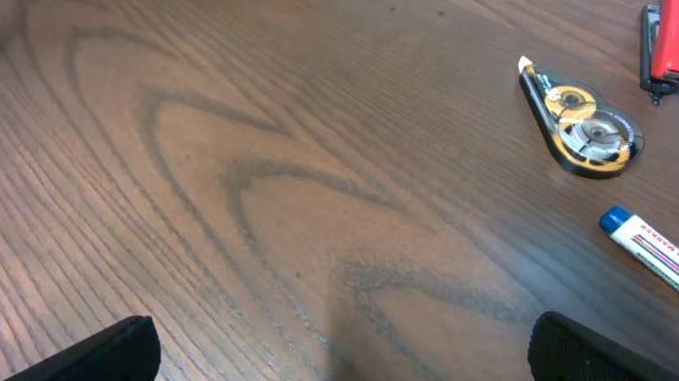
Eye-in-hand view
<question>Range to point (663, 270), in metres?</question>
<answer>0.183</answer>
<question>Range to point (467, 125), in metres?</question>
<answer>0.248</answer>
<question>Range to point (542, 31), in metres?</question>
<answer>0.295</answer>
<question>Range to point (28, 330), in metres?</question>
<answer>0.191</answer>
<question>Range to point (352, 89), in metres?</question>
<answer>0.269</answer>
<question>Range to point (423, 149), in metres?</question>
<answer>0.240</answer>
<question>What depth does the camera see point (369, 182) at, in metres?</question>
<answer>0.229</answer>
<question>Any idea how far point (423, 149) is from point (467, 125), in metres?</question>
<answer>0.035</answer>
